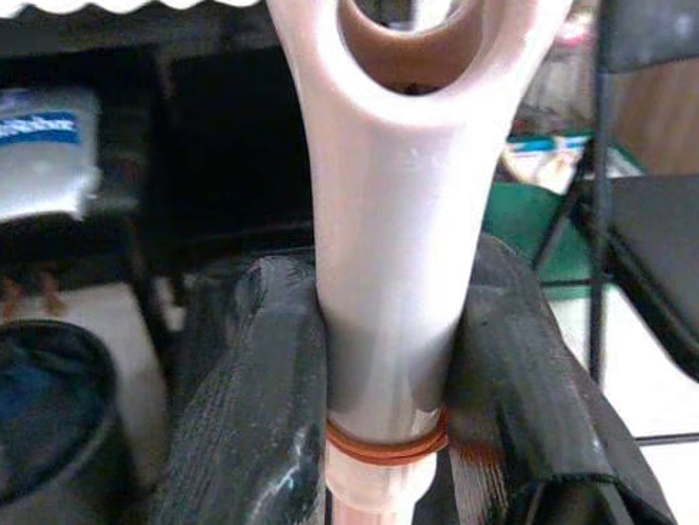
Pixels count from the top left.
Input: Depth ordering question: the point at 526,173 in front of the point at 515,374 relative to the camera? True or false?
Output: false
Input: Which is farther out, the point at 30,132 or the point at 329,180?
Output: the point at 30,132
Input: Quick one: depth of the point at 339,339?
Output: 3.2 inches
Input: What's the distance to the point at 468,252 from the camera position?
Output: 2.9 inches
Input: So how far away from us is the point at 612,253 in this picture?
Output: 28.3 inches
